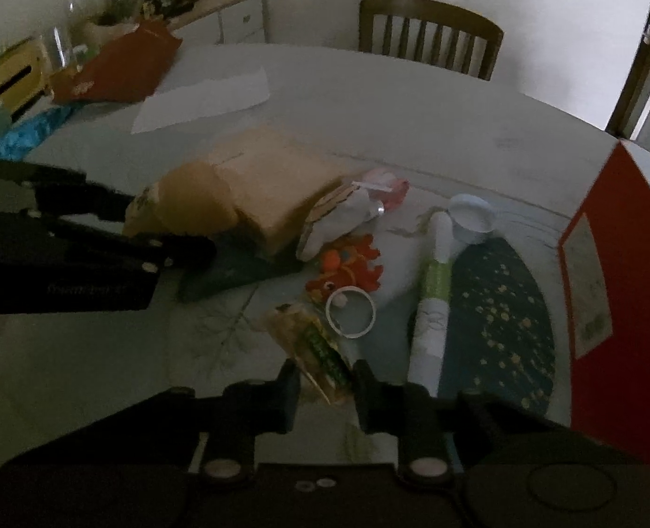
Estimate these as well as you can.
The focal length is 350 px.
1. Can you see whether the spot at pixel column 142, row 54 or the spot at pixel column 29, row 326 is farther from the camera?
the spot at pixel column 142, row 54
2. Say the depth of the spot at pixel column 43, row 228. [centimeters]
10.9 cm
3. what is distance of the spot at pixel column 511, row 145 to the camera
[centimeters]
32.4 cm
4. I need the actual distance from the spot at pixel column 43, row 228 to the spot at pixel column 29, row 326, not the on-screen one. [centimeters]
14.6 cm
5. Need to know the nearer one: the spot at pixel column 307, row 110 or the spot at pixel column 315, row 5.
the spot at pixel column 307, row 110
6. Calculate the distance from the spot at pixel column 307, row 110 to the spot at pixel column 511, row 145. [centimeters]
22.2 cm
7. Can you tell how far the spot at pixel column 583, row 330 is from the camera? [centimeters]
17.4 cm
